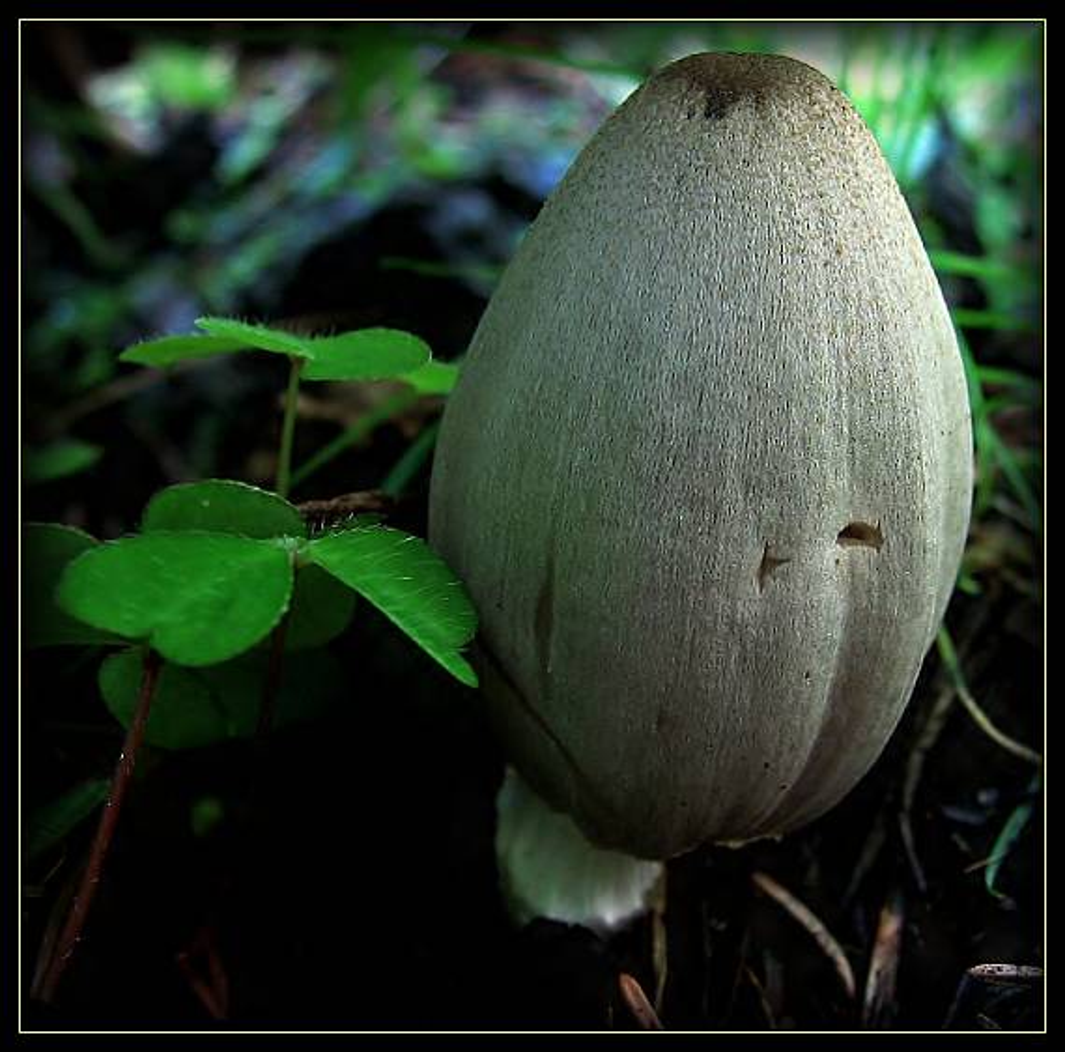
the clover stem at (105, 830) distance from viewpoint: 14.2 cm.
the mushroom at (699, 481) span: 7.3 cm.
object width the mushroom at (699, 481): 4.4 cm.
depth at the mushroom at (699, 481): 14.0 cm.
